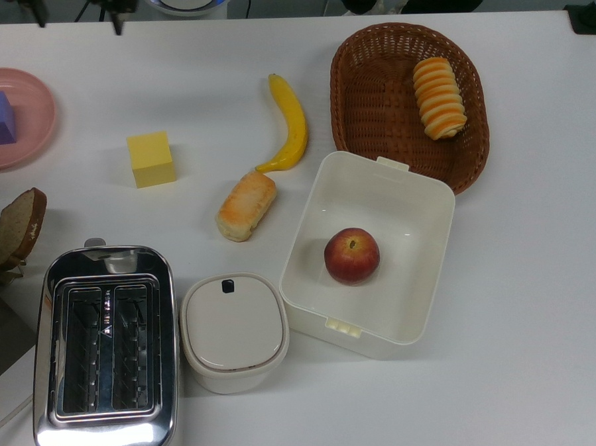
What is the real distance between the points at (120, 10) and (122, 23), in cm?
2.2
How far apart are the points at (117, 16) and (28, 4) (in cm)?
9.9
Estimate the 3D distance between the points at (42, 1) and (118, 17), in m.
0.094
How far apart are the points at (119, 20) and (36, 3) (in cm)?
9.5
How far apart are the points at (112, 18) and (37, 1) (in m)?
0.089
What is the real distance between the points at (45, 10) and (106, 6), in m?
0.098
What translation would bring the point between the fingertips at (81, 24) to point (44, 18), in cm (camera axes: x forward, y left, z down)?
-0.7, 4.2, -0.5
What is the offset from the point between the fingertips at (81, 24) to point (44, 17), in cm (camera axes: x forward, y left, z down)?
-0.7, 4.2, -0.5
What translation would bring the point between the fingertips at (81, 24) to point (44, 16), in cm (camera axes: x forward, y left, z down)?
-0.7, 4.2, -0.6
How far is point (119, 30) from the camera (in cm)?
69.0
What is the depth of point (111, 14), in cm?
66.2
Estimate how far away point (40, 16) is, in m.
0.686
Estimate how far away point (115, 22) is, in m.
0.675
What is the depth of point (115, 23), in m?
0.675
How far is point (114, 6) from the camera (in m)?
0.648
